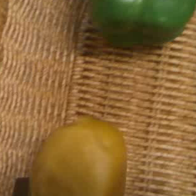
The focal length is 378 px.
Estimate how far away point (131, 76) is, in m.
0.252
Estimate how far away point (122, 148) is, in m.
0.217
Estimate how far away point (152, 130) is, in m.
0.244
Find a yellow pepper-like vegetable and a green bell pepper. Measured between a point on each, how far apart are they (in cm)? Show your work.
Yellow pepper-like vegetable: pixel (81, 178), depth ≈ 20.5 cm
Green bell pepper: pixel (142, 3), depth ≈ 20.7 cm
Gap in the image plane ≈ 10.1 cm
Depth gap = 20.7 − 20.5 = 0.2 cm
Straight-line distance = √(gap in the image plane² + depth gap²) = √(10.1² + 0.2²) = 10.1 cm
